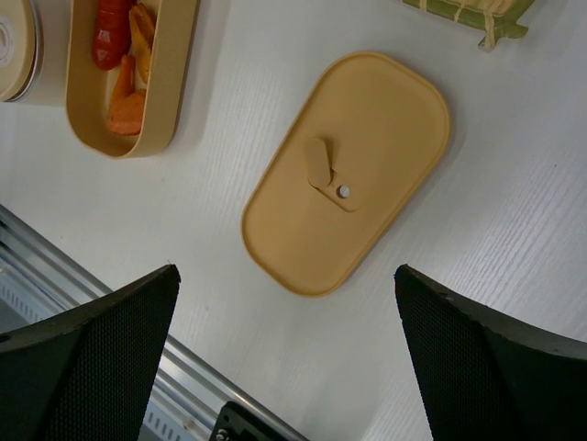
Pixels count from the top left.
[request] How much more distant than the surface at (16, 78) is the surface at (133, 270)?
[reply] The depth of the surface at (133, 270) minus the depth of the surface at (16, 78) comes out to 9 cm.
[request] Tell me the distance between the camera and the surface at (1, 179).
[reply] From the lens, the surface at (1, 179) is about 47 cm away.
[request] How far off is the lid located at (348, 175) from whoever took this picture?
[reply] In this image, the depth of the lid located at (348, 175) is roughly 26 cm.
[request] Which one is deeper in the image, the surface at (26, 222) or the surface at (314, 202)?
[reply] Checking the surface at (314, 202) against the surface at (26, 222), the farther from the camera turns out to be the surface at (26, 222).
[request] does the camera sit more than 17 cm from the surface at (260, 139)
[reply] yep
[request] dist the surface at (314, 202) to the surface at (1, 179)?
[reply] The distance separating the surface at (314, 202) and the surface at (1, 179) is roughly 45 cm.
